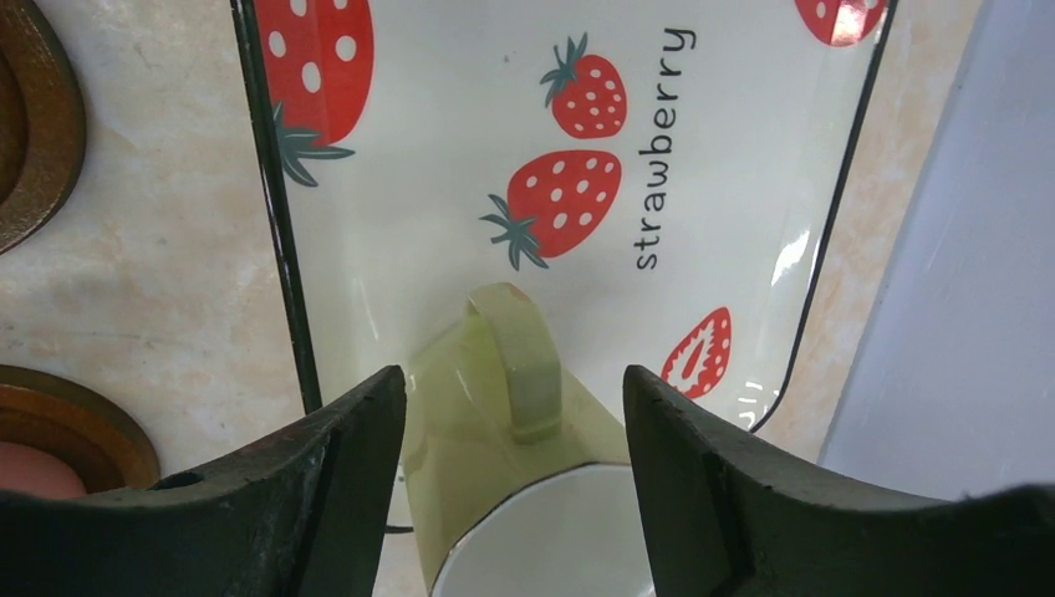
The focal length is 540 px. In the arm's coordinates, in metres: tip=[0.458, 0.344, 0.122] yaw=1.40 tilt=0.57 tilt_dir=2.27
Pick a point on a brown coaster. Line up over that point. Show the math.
Brown coaster: pixel (60, 419)
Going straight down, the gripper lands at: (513, 376)
Gap right in the picture ≈ -0.140 m
Gap up in the picture ≈ -0.040 m
Picture right, in the arm's axes = (cos(yaw), sin(yaw)) = (cos(1.40), sin(1.40)) = (0.170, 0.985)
Picture up, in the arm's axes = (-sin(yaw), cos(yaw)) = (-0.985, 0.170)
Move = gap right · picture right + gap up · picture up = -0.140 · (0.170, 0.985) + (-0.040) · (-0.985, 0.170) = (0.016, -0.145) m
Target = tip + move = (0.458, 0.344) + (0.016, -0.145) = (0.474, 0.199) m
Distance to move = √(0.016² + (-0.145)²) = 0.146 m
Lined up to begin with (within 0.02 m)? 0.146 ≥ 0.02, so no
